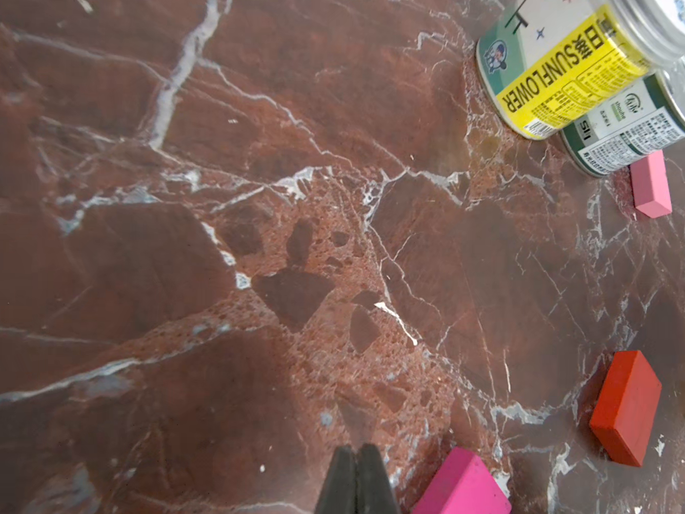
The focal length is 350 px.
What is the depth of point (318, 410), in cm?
13.2
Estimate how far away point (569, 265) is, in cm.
23.0
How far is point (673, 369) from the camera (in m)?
0.265
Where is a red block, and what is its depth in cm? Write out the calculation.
Location: (621, 423)
Edge pixels: (611, 457), (642, 353)
Span in the image = √((642 - 611)² + (457 - 353)²) = 109 px
True span ≈ 6.4 cm
Distance = focal length · true span / span in the image = 350 · 6.4 / 109 = 20.6 cm
